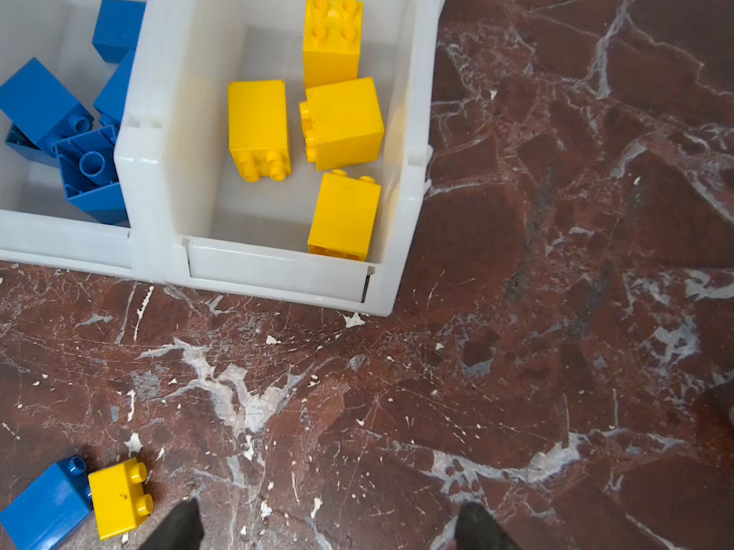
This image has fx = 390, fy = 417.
Input: The small yellow brick at (121, 497) should sit in the middle of the final image. Adding canvas is not allowed, only trimming: which side, left or right?
Output: right
Input: If a left-to-right scan line sweeps across the photo, does it pass the gripper after or before the loose blue brick at (46, 512)?
Output: after
Input: The small yellow brick at (121, 497) never gets reached by a sideways scan starting at the image centre if the scan goes which way, left or right?
Output: right
